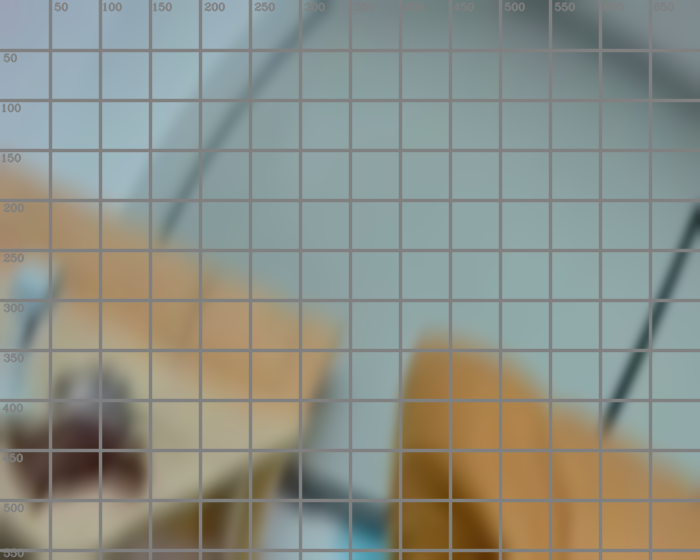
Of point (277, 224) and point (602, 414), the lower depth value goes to point (602, 414).
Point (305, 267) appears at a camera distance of 5 feet.
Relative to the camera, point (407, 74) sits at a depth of 5 feet.
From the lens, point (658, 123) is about 4 feet away.
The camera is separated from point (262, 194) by 5 feet.
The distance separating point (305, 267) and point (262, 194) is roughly 1 foot.
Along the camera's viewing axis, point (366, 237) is 4 feet out.
